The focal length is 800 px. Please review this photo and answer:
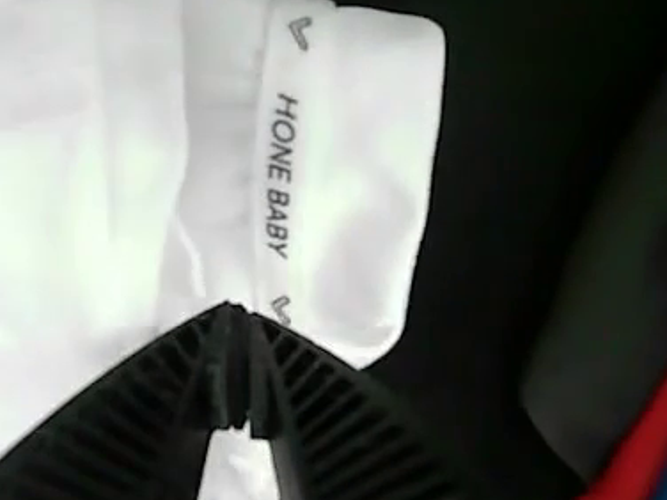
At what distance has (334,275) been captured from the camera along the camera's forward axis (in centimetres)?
13.6

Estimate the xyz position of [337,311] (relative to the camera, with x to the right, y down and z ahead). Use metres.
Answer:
(0.001, 0.010, 0.138)

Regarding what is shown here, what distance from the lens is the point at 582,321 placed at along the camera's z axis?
0.16 m

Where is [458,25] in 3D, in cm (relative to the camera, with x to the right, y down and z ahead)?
(2.3, -4.1, 14.8)

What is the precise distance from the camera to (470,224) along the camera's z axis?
0.16 metres

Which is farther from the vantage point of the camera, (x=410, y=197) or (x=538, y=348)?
(x=538, y=348)

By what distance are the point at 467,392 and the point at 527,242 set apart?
34 millimetres

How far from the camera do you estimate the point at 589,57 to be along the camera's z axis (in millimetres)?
152

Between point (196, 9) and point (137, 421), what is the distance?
6.8 cm

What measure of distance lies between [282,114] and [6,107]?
47 millimetres

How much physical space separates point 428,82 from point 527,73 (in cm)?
3.3

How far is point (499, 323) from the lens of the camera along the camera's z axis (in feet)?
0.55

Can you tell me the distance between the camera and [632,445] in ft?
0.51

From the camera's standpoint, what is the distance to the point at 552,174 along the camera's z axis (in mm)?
159

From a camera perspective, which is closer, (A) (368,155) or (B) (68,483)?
(B) (68,483)

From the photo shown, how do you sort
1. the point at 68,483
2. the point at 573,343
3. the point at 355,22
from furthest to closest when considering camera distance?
the point at 573,343 > the point at 355,22 > the point at 68,483

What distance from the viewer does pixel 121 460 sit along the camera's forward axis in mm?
94

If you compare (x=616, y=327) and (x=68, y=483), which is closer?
(x=68, y=483)

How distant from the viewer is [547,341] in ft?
0.54

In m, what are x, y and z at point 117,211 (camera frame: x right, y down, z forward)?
(-0.037, -0.006, 0.135)

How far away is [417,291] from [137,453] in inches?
3.17

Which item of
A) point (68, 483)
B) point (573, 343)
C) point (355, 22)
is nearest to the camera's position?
point (68, 483)

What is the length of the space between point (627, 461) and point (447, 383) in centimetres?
3.5
